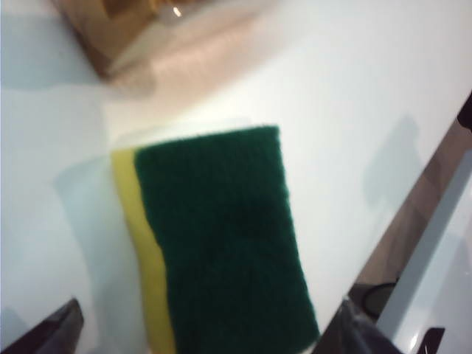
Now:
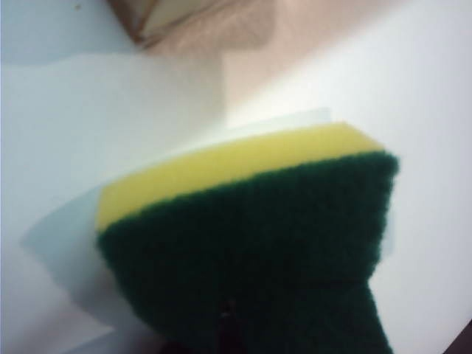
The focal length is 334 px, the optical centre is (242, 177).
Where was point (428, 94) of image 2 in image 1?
[271, 122]
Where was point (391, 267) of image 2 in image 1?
hidden
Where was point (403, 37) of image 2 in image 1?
[250, 87]
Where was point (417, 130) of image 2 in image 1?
hidden
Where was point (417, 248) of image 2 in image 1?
hidden
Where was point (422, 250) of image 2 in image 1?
hidden
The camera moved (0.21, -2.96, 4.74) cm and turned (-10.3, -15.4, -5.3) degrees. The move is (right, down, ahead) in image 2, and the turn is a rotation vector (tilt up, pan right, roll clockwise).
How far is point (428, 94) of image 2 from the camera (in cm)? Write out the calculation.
In image 1: (271, 122)
Lens distortion: small
Without the rotation = (271, 122) rotated by (10.3, 15.4, 5.3) degrees = (379, 59)
Disparity in x = 379 − 428 = -49 px
Pixels from centre = 379 − 242 = 137 px
Depth = (focal length × move right − pixels from centre × move ahead) / disparity = (334 × 0.21 − 137 × 4.74) / (-49) = (70.14 − 649.38) / (-49) = -579.24 / (-49) = 11.8 cm
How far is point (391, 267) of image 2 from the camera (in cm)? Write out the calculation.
In image 1: hidden, so can't triangulate
Estimated depth ≈ 12.8 cm
